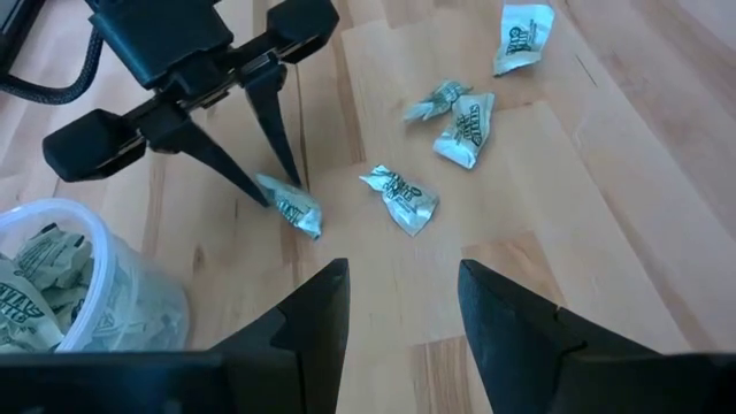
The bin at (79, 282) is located 7 inches from the end effector's fingertips.
